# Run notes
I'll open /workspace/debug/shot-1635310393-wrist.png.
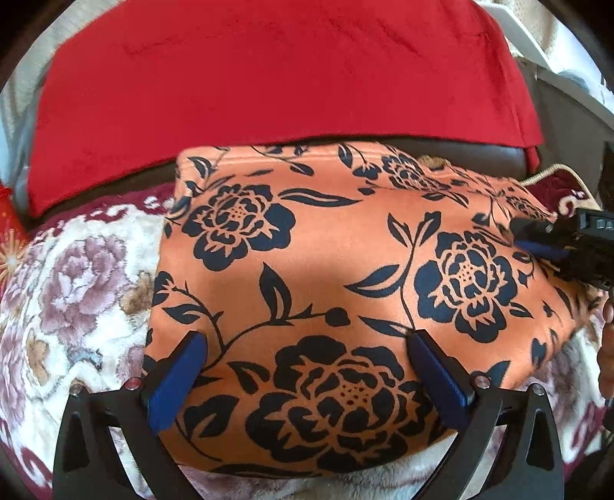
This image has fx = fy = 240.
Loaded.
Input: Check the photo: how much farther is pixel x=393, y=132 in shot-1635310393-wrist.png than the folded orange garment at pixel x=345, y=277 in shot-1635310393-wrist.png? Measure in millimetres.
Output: approx. 170 millimetres
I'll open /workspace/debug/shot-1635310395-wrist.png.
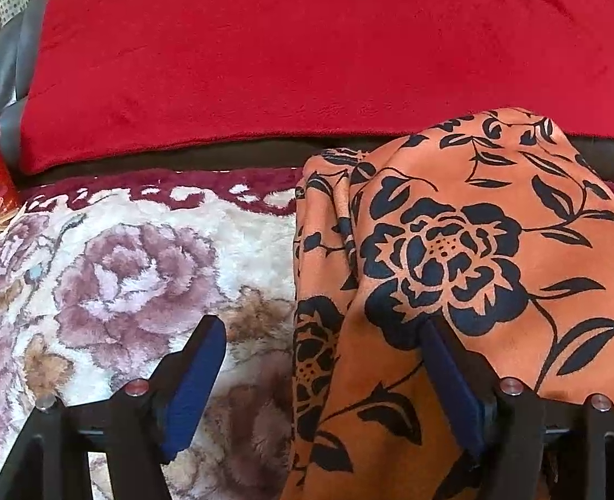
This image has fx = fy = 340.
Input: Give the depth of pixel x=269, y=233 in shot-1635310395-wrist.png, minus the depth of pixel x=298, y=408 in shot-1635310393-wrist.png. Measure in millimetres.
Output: 169 millimetres
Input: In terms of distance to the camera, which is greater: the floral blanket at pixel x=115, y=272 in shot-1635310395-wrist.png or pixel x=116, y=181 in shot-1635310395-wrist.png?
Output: pixel x=116, y=181 in shot-1635310395-wrist.png
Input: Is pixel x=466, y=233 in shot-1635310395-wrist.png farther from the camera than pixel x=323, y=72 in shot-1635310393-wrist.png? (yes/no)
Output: no
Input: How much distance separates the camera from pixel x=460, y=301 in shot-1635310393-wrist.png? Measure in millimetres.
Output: approx. 112 millimetres
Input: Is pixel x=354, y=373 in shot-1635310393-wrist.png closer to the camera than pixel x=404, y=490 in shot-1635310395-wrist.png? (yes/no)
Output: no
